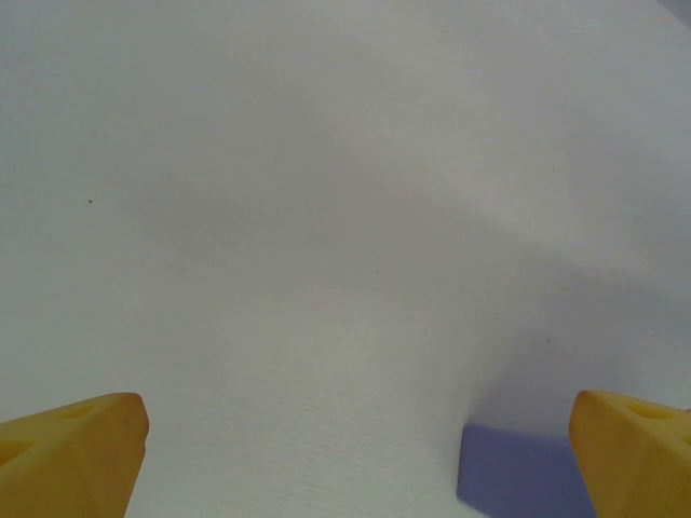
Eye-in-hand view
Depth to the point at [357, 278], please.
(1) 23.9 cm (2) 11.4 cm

1

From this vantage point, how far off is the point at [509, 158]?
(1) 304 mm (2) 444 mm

1

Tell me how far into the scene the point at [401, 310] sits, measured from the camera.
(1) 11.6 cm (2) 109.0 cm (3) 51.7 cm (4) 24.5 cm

4

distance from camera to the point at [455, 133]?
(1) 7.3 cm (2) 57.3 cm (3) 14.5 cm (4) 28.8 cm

4

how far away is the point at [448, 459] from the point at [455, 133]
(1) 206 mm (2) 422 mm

1

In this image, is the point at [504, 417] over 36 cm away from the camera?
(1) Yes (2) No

2

